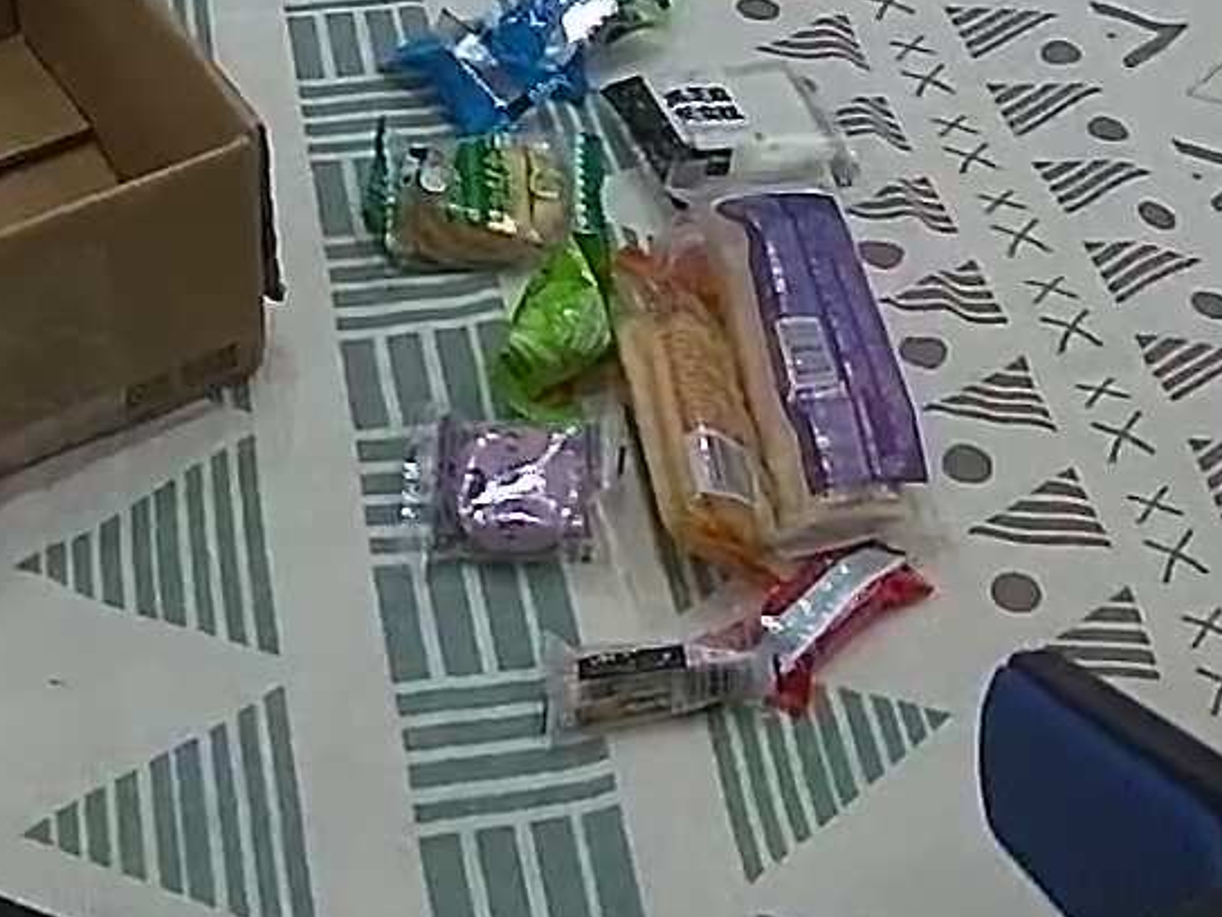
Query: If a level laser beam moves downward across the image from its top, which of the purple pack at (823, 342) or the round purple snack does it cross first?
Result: the purple pack
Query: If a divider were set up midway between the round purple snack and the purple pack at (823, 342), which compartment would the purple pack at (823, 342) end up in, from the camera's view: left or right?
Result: right
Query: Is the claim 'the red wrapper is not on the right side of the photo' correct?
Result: no
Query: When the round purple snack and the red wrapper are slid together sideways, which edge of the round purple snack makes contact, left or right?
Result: right
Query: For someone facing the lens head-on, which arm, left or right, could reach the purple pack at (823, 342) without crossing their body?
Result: left
